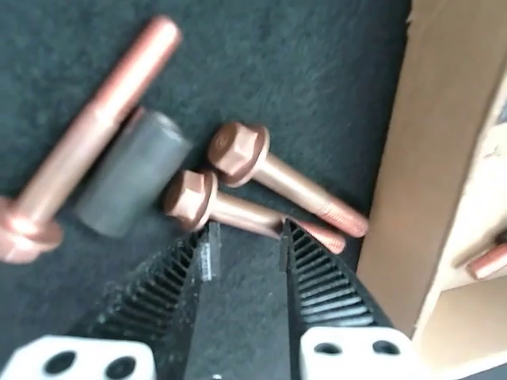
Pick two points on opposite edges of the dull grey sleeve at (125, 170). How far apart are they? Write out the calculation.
True size ≈ 2.3 cm
Endpoints: (104, 155), (159, 194)
Size in pixels = sqrt((159 - 104)^2 + (194 - 155)^2) = 67 px
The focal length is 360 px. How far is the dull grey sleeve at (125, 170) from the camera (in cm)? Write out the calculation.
Depth = focal length * true size / size in pixels = 360 * 2.3 / 67 = 12.4 cm
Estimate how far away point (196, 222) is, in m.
0.136
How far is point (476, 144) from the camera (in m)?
0.116
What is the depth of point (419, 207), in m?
0.147
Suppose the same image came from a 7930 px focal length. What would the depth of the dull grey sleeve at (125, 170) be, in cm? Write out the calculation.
Depth = focal length * true size / size in pixels = 7930 * 2.3 / 67 = 272.2 cm
